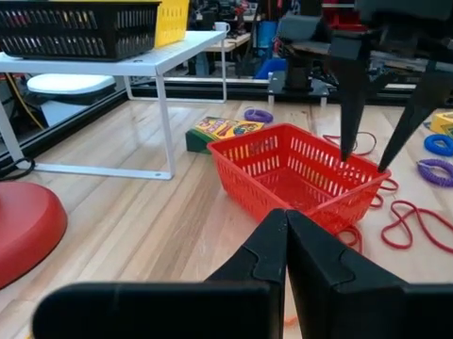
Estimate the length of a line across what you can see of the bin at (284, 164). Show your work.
Real size: about 17.3 cm
Opposite edges: (208, 145), (366, 210)
Apparent size = sqrt((366 - 208)^2 + (210 - 145)^2) = 171 px
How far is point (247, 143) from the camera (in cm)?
35.3
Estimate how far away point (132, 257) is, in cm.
26.5
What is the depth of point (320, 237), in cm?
8.1
